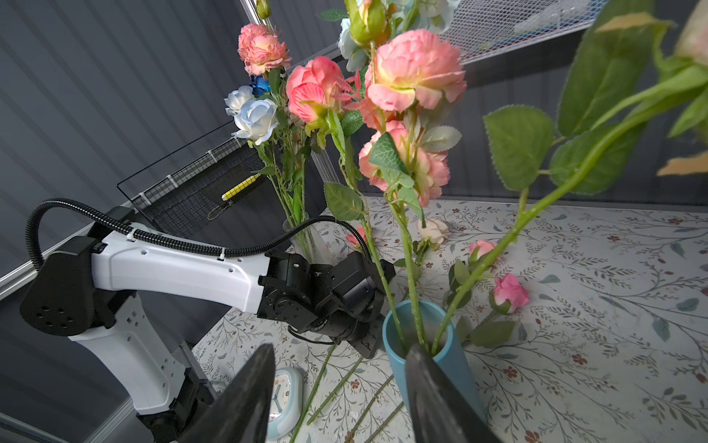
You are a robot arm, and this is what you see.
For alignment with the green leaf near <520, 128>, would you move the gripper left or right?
The green leaf near <520, 128>? right.
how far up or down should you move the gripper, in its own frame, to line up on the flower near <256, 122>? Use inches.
The gripper's vertical error to the flower near <256, 122>, expressed in its own frame, is 1.3 inches up.
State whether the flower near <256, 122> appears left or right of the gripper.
Pretty sure it's left.
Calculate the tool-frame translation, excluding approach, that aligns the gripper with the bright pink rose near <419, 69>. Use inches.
In the tool frame, pointing the fingers straight at the bright pink rose near <419, 69> calls for a shift of 2.1 inches right and 3.7 inches up.
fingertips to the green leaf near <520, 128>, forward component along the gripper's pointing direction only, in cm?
5.8 centimetres forward.
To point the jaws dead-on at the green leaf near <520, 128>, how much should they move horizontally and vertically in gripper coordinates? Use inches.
In the gripper frame, pointing the fingers straight at the green leaf near <520, 128> calls for a shift of 3.4 inches right and 2.7 inches up.
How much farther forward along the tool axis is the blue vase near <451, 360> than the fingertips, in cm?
I'd say 8.7 centimetres.
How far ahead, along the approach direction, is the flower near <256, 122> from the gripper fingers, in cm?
35.5 centimetres forward.
